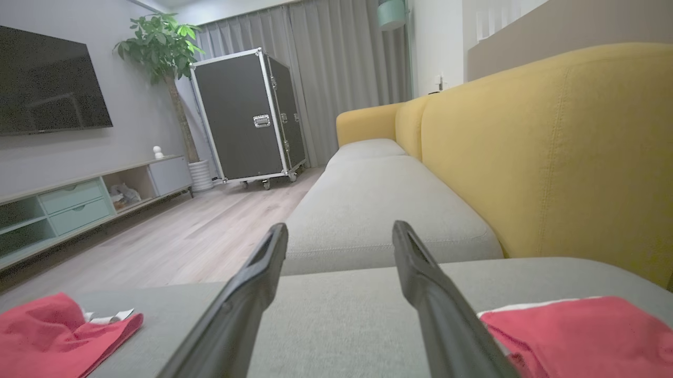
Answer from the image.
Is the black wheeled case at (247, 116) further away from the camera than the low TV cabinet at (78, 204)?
yes
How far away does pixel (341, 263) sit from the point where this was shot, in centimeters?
58.5 centimeters
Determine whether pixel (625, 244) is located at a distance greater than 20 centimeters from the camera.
yes
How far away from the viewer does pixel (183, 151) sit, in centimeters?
321.1 centimeters
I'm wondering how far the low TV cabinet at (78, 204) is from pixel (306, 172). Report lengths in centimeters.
209.9 centimeters
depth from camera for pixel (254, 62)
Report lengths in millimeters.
2301 millimeters
